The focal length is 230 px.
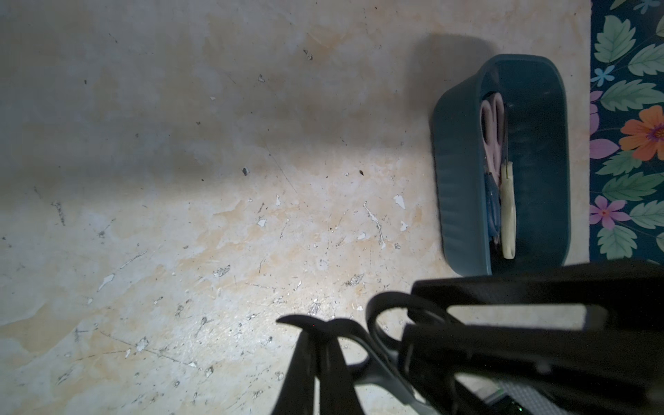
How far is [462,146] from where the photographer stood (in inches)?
9.36

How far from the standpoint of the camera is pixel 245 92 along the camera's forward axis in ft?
0.67

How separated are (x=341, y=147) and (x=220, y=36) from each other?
0.14 m

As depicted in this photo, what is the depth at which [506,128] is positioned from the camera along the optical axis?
0.30 meters

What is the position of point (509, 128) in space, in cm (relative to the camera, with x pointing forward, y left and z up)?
(31.5, -25.2, 10.0)

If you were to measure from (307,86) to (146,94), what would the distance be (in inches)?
5.16

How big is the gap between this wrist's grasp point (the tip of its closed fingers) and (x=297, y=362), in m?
0.02

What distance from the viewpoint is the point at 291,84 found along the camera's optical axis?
0.22m

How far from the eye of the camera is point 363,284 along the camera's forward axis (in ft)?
0.84

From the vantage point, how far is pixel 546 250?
28.5cm

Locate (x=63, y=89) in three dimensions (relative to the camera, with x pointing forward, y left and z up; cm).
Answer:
(16.0, 18.1, 7.7)

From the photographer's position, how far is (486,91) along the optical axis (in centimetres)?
30.1

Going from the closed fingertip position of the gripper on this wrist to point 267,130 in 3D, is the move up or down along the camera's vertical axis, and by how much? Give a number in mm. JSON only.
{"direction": "up", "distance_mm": 116}

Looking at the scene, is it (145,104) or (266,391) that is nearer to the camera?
(145,104)

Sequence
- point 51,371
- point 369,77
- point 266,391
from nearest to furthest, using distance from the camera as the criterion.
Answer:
point 51,371 → point 266,391 → point 369,77

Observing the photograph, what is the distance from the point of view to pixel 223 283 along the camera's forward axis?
0.20m

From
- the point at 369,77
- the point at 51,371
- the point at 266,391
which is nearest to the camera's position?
the point at 51,371

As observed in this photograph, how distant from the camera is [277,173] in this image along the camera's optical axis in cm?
21.6

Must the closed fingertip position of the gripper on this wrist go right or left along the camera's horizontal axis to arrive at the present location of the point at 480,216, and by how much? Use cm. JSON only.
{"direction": "right", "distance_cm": 15.3}

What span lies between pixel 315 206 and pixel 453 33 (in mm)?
270

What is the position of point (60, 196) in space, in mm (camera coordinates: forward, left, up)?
(161, 185, 7)

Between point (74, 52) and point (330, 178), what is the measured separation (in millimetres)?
209

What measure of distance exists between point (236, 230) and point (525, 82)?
374 mm

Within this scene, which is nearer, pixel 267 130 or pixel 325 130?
pixel 267 130

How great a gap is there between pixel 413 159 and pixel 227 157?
0.20 metres

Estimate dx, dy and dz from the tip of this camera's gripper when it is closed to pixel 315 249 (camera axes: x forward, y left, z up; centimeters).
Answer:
(13.8, 1.0, 1.1)
